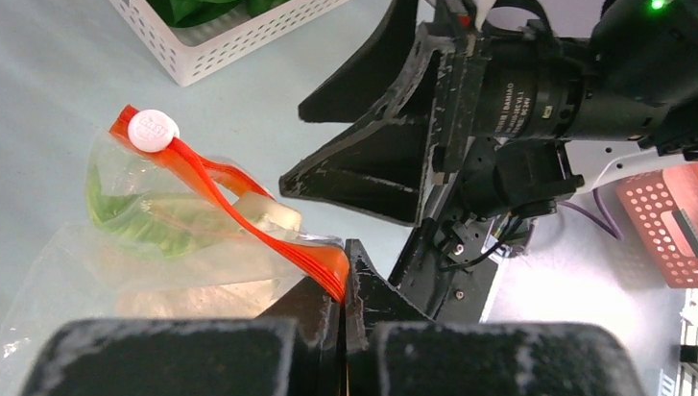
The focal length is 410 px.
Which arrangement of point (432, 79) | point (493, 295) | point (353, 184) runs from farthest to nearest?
point (493, 295) > point (353, 184) > point (432, 79)

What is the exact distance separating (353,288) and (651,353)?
2.433ft

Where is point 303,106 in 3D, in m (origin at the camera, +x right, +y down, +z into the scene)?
(-0.032, -0.066, 0.297)

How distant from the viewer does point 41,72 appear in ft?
1.218

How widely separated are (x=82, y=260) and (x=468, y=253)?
1.352 ft

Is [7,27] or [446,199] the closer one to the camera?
[7,27]

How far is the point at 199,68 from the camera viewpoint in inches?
15.87

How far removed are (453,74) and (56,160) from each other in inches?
14.06

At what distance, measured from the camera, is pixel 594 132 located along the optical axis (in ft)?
0.699

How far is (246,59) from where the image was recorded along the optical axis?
0.463 m

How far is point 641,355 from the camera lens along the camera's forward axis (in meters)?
0.621

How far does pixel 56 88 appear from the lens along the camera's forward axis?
37.3 cm

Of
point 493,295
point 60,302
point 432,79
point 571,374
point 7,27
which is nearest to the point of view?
point 571,374

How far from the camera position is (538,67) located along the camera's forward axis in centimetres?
19.3

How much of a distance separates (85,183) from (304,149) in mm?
214

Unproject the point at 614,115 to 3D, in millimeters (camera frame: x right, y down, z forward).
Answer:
(132, -41, 203)

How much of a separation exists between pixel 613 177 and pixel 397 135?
312 millimetres

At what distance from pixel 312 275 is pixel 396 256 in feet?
1.263

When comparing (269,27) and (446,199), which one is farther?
(446,199)

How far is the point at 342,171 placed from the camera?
0.217m

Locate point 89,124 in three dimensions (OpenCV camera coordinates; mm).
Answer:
(-239, -68, 378)

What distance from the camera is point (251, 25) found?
0.395 meters
